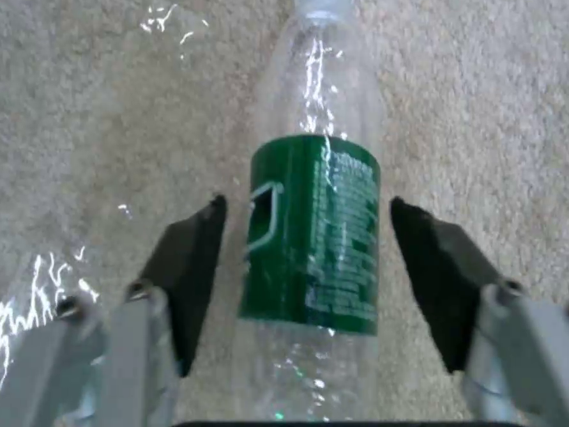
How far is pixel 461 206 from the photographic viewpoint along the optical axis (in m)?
0.18

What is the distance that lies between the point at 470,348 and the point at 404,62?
0.481 feet

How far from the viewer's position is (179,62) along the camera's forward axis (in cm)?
18.0

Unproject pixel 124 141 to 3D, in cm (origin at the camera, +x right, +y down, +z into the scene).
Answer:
(-8.7, -2.9, 17.0)

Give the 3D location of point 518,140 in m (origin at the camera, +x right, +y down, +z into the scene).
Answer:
(0.145, -0.034, 0.191)

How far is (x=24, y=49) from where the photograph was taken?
0.570 feet

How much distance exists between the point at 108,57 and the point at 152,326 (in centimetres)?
15.2

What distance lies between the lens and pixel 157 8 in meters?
0.18

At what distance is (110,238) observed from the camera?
162mm

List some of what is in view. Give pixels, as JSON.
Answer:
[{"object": "green label", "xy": [324, 245]}]

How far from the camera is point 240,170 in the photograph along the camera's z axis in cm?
17.3

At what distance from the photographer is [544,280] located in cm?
17.8

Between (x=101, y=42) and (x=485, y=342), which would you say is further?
(x=101, y=42)

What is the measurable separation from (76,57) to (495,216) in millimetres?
251

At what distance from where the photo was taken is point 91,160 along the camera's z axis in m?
0.17

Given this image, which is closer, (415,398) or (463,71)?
(415,398)

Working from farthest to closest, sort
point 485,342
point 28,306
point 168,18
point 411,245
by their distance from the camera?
point 168,18 → point 28,306 → point 411,245 → point 485,342

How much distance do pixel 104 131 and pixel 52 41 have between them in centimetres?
5.1
